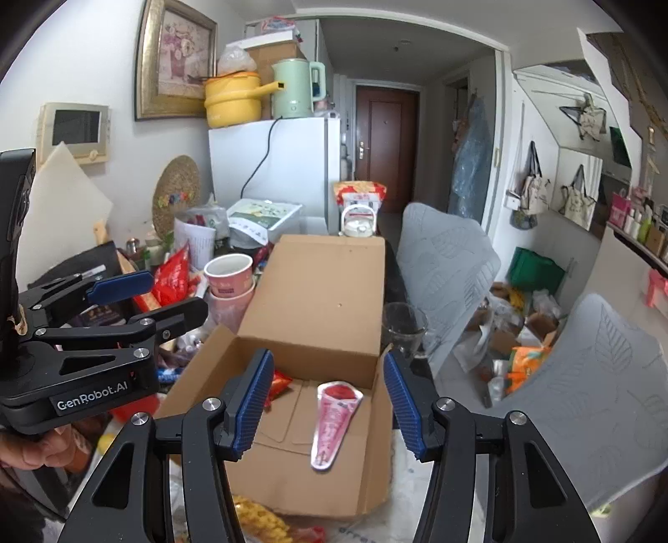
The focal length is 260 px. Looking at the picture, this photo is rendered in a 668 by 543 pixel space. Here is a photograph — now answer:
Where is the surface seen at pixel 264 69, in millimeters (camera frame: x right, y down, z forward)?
(-243, -820, 700)

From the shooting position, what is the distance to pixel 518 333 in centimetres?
119.5

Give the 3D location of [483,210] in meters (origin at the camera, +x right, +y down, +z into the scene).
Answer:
(1.093, -0.528, 1.534)

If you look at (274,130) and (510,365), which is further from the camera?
(510,365)

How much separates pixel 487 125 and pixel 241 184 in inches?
68.73

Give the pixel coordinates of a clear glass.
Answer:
(403,329)

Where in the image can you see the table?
(400,472)

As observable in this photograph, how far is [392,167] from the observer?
3352mm

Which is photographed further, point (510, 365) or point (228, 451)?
point (510, 365)

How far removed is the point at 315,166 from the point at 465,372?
1.330 metres

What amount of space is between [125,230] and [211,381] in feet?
1.779

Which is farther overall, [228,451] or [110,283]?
[110,283]

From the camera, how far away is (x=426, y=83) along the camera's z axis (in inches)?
94.88

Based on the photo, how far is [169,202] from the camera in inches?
21.23

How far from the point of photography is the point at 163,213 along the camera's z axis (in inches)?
20.55

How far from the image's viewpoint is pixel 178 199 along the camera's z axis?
22.63 inches

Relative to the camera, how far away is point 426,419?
0.236ft

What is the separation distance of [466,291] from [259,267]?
411 mm

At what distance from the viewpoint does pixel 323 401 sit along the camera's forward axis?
374mm
